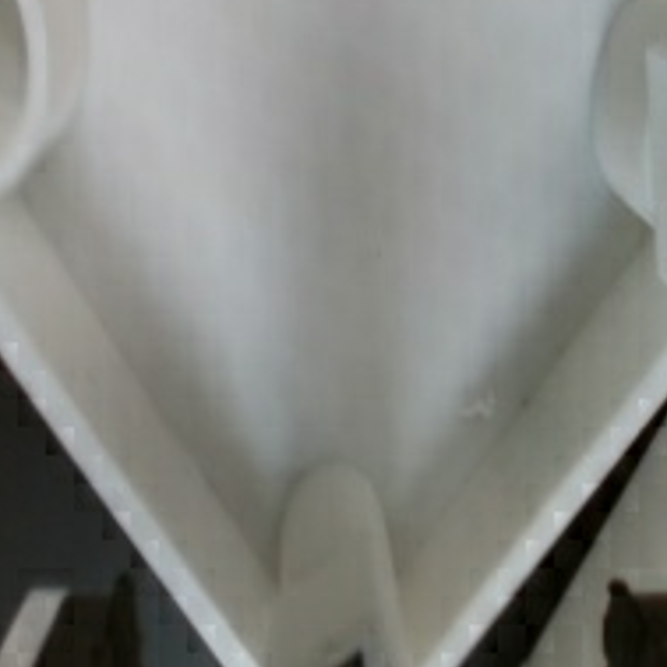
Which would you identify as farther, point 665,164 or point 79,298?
point 79,298

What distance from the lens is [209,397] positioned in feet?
0.498

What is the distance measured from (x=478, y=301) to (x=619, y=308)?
1.47 inches

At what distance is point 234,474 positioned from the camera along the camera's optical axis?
15.7 cm

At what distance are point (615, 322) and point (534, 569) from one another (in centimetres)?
5.8

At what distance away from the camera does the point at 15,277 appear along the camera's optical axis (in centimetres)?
12.5

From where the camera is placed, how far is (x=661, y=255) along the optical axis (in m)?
0.121

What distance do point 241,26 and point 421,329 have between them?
6.4 cm

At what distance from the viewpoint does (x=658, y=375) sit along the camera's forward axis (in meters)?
0.138

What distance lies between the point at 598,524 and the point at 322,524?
3.70 inches

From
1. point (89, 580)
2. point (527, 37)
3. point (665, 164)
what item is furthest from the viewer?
point (89, 580)

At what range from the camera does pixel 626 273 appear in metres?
0.151

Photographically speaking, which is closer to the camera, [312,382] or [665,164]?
[665,164]

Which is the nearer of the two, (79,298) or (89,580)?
(79,298)

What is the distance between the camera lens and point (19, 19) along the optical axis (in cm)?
12.8

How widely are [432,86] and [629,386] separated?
6.5 cm

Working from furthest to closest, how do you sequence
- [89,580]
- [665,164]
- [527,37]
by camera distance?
1. [89,580]
2. [527,37]
3. [665,164]

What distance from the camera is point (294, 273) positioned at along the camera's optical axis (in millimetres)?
146

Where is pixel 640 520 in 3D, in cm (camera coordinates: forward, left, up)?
(16.8, -9.2, -3.2)

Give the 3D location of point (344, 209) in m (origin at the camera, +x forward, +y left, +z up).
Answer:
(0.143, -0.003, 0.018)

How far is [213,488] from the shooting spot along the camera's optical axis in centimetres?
15.7

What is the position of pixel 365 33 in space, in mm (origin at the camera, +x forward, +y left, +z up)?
(134, -8, 40)

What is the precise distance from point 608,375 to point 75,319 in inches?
5.32
